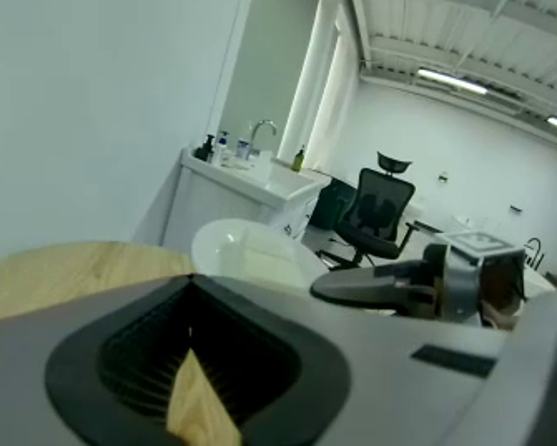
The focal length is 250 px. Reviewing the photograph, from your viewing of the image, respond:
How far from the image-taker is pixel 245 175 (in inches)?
46.76

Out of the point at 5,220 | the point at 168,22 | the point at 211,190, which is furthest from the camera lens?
the point at 211,190

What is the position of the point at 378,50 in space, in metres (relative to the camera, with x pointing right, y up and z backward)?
(1.786, 2.580, -3.542)

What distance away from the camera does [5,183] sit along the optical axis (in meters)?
0.405

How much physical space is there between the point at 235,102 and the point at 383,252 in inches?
56.81

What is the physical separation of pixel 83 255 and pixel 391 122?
5123mm

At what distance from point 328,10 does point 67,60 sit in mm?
2714

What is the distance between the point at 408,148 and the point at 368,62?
1.712 meters

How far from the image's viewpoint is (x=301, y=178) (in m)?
1.584

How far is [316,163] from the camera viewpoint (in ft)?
13.373

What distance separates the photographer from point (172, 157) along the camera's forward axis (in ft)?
3.156

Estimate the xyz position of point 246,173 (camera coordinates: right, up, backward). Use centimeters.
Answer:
(-15.3, 24.5, -126.5)

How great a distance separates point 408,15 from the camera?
262.0cm

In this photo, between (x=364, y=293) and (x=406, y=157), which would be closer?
(x=364, y=293)

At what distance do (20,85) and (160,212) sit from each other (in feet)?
2.581

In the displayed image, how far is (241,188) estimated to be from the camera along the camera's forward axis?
3.130 feet

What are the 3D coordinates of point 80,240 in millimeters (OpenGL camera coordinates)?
(-685, -102, -728)

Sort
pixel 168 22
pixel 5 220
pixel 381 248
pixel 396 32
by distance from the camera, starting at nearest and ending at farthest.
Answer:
pixel 5 220, pixel 168 22, pixel 381 248, pixel 396 32

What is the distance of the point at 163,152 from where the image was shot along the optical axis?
90.4cm

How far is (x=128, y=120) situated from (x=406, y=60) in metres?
4.840

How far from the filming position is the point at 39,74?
353 millimetres

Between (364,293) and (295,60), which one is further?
(295,60)
